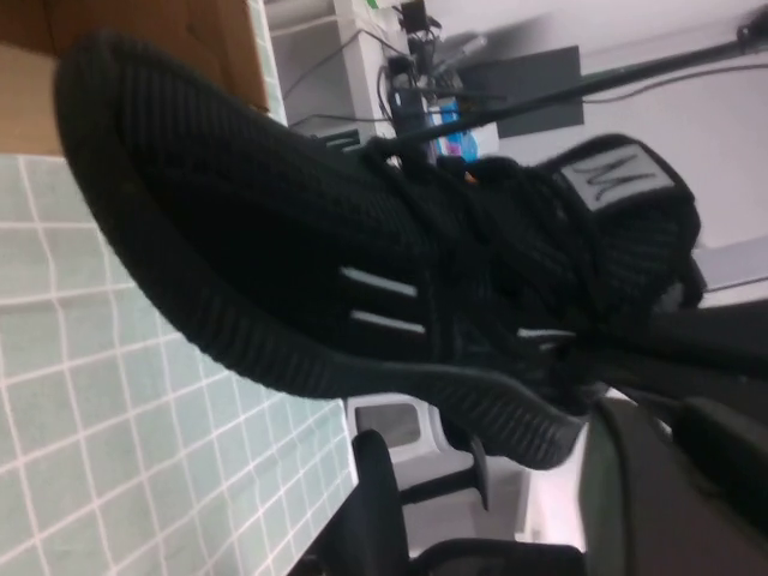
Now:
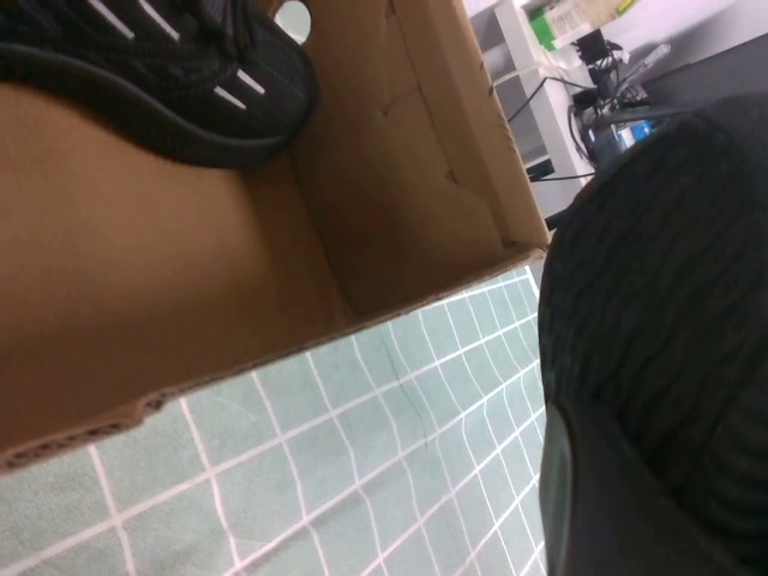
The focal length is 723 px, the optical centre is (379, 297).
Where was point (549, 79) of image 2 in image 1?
[364, 33]
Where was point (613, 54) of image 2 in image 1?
[432, 30]
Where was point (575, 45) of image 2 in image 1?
[397, 9]
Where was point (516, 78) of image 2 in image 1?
[334, 23]
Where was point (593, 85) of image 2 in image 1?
[409, 54]
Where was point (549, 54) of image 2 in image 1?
[371, 11]
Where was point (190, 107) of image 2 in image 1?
out of view
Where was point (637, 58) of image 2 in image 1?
[457, 43]
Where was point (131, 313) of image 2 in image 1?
out of view
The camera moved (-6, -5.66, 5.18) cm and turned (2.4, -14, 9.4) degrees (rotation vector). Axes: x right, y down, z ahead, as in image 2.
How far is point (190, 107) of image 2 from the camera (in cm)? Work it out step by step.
Same point in image 1: out of view, so can't triangulate
Estimated depth ≈ 28.3 cm
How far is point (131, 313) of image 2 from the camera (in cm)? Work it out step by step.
Same point in image 1: out of view, so can't triangulate
Estimated depth ≈ 27.3 cm
